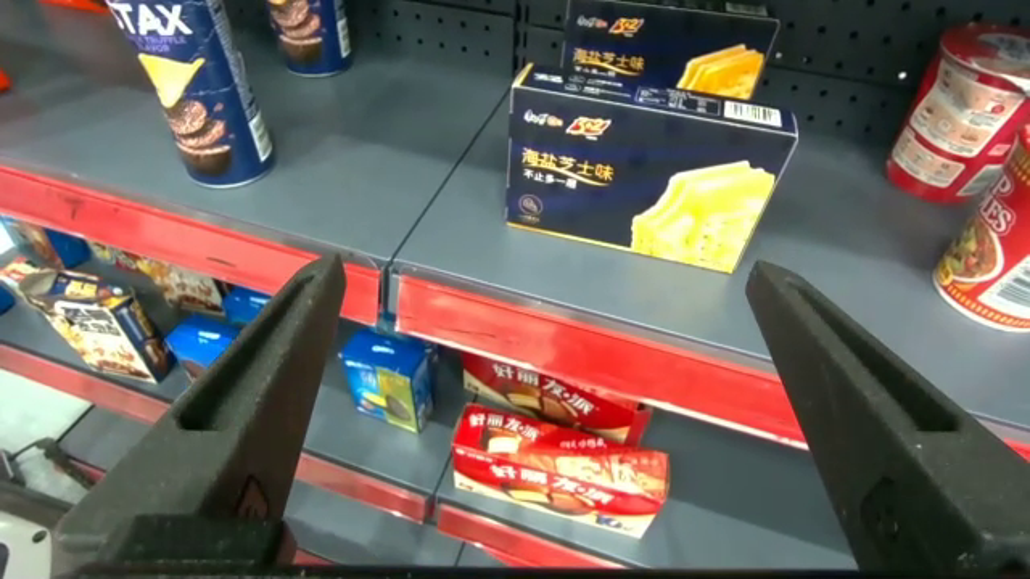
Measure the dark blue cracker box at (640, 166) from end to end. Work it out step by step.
True size: about 16.8 cm
Opposite edges: (510, 139), (770, 194)
Size in the image = sqrt((770 - 510)^2 + (194 - 139)^2) = 266 px
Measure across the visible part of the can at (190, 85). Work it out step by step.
True size: about 5.9 cm
Opposite edges: (160, 100), (242, 61)
Size in the image = sqrt((242 - 160)^2 + (100 - 61)^2) = 91 px
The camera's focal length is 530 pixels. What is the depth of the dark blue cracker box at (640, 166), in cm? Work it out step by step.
Depth = focal length * true size / size in the image = 530 * 16.8 / 266 = 33.5 cm
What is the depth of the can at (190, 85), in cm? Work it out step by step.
Depth = focal length * true size / size in the image = 530 * 5.9 / 91 = 34.4 cm
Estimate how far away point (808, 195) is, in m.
0.435
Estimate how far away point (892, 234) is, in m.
0.407
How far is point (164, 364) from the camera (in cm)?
74.8
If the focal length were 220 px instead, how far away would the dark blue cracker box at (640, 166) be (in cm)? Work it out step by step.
Depth = focal length * true size / size in the image = 220 * 16.8 / 266 = 13.9 cm
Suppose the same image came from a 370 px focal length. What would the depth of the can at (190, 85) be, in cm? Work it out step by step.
Depth = focal length * true size / size in the image = 370 * 5.9 / 91 = 24.0 cm
